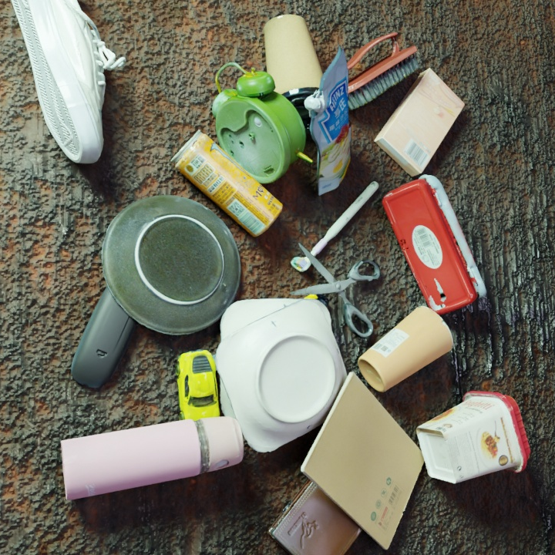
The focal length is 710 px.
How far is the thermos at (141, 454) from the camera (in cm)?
81.6
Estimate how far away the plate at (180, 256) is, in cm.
86.9
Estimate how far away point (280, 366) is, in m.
0.864
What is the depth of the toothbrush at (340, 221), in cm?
100.4
